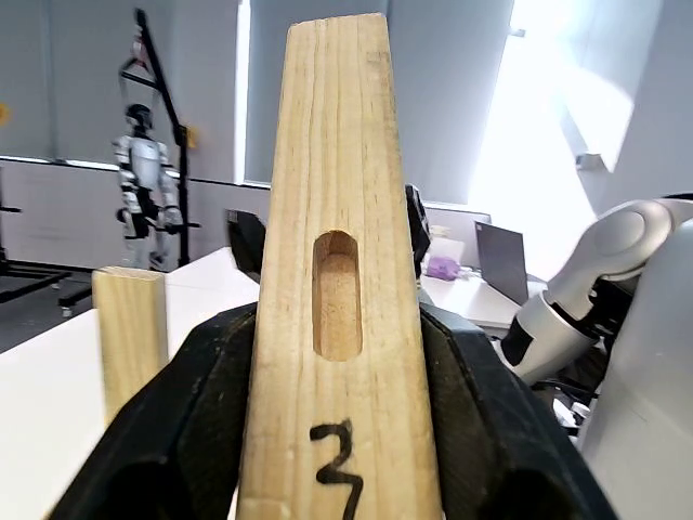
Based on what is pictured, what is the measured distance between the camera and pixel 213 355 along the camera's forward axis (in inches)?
2.48

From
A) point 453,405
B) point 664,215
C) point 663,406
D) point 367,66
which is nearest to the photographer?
point 453,405

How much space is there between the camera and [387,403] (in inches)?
2.69

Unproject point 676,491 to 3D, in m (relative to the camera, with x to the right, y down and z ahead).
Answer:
(0.179, 0.112, 0.173)

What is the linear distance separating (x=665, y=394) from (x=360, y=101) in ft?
0.763

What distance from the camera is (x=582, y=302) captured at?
0.315 meters

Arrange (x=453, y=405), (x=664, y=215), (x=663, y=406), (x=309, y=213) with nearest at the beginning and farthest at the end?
(x=453, y=405)
(x=309, y=213)
(x=663, y=406)
(x=664, y=215)

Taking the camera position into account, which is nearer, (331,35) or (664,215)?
(331,35)

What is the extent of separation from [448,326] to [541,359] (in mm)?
336

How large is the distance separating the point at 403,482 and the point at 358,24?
15.7 cm

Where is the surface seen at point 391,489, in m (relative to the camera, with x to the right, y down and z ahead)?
(0.009, 0.039, 0.062)

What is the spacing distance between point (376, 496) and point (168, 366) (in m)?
0.046

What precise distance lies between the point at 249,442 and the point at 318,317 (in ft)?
0.101

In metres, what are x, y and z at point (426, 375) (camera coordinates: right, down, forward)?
(0.017, 0.020, 0.072)

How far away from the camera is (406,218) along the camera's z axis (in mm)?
91

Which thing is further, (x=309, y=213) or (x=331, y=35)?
(x=331, y=35)

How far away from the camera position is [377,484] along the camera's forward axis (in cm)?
6.3

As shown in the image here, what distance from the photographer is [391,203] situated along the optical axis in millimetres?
93

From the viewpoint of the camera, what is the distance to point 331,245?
0.306ft

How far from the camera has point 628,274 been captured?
280 millimetres

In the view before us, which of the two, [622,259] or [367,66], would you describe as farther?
[622,259]

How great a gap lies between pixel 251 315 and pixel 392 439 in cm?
4.2

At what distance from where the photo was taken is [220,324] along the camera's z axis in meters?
0.072
